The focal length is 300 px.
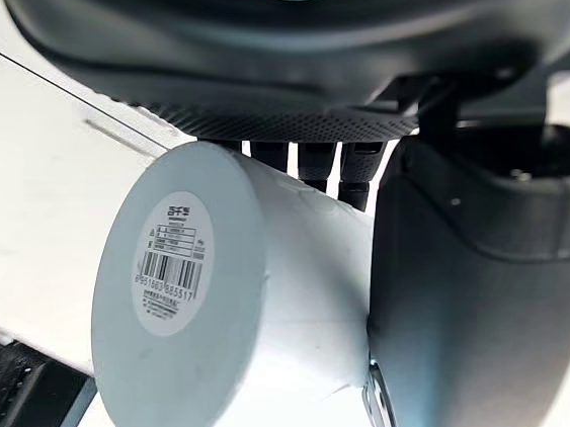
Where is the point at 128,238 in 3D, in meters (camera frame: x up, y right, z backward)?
(-0.007, -0.044, -0.087)

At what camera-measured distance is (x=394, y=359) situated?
2.30 inches

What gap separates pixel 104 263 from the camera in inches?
3.63

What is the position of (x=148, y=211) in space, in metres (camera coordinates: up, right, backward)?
(0.000, -0.037, -0.084)

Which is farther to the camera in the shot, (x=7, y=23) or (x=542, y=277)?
(x=7, y=23)

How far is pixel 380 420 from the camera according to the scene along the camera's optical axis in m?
0.066

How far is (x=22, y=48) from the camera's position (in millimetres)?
567

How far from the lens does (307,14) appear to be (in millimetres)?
40

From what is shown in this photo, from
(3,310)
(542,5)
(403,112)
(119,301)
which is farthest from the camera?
(3,310)

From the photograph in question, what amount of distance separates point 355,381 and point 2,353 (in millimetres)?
744

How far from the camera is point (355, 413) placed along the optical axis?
0.231 ft

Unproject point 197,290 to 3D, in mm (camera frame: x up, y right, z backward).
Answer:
(-16, -18, -63)

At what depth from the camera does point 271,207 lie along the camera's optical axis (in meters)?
0.062

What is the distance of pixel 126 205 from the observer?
93 millimetres

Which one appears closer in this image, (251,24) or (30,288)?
(251,24)

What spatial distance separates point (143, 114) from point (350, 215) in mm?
584

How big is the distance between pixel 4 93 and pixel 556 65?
2.533ft

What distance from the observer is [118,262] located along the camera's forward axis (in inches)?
3.42

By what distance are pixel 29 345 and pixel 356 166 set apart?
0.696m

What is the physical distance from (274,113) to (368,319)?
0.169 ft

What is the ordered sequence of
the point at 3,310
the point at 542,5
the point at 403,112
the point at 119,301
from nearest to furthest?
the point at 542,5 → the point at 403,112 → the point at 119,301 → the point at 3,310

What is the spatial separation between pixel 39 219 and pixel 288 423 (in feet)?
2.171

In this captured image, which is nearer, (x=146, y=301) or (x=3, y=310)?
(x=146, y=301)
